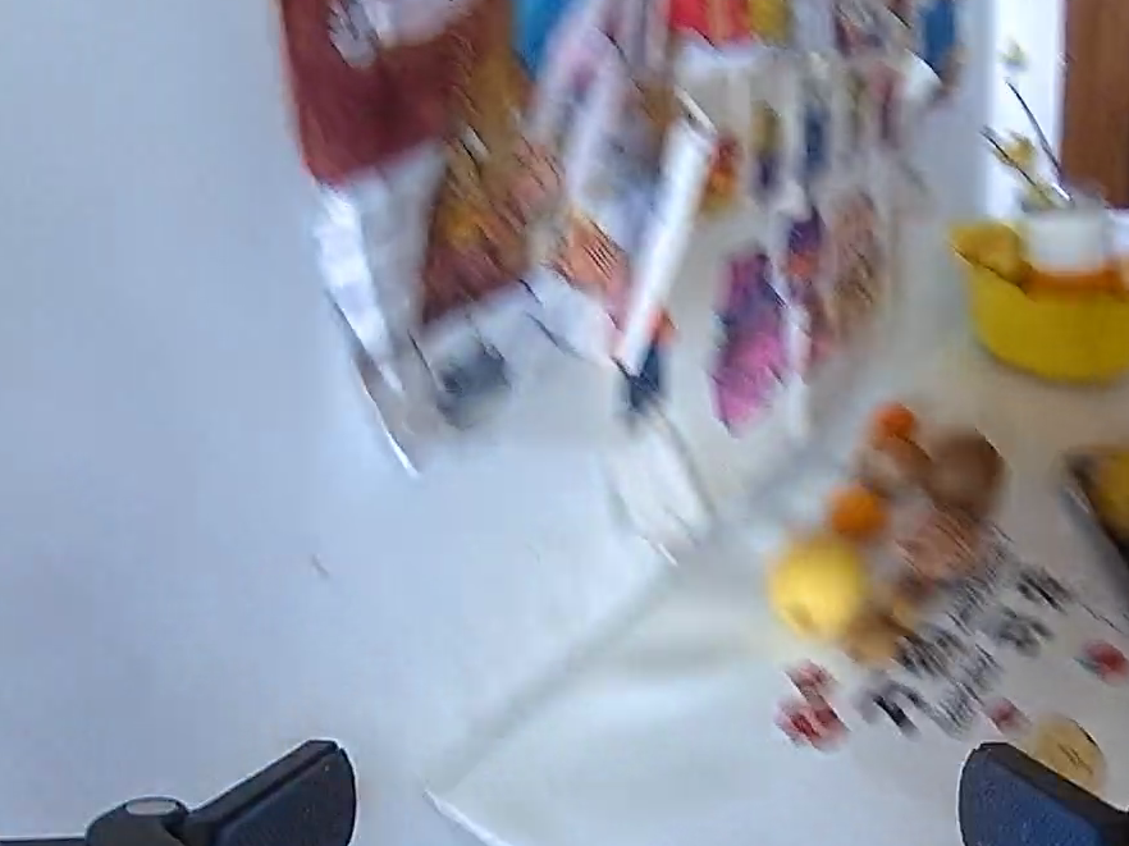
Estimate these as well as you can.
Q1. Grasp planning: width of the yellow fruit @ (x=822, y=577)? (in mm) Reply in plain English.
A1. Roughly 58 millimeters.

Q2. Distance of the yellow fruit @ (x=822, y=577) from the lens? (in mm) Reply in plain English.
A2. Maybe 520 millimeters.

Q3. Please tell me the depth of the yellow bowl as seen from the camera. (in mm) Reply in plain English.
A3. Looks like 720 millimeters.

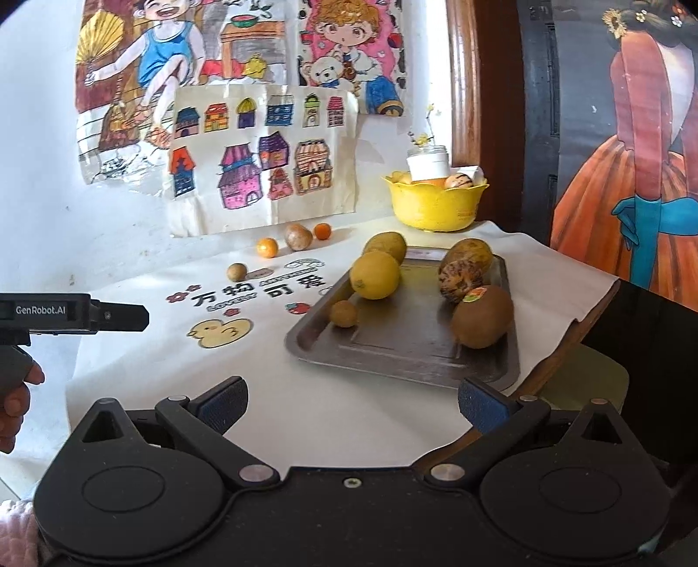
Q4. Grasp planning: width of the small round brown fruit @ (x=343, y=313)? (in mm) Reply in plain English.
A4. Roughly 28 millimeters.

Q5. Distance of the small round brown fruit @ (x=343, y=313) from the lens? (in mm) Reply in plain English.
A5. Maybe 326 millimeters.

Q6. Please tell me the depth of the metal tray as seen from the camera. (in mm) Reply in plain English.
A6. Looks like 313 millimeters.

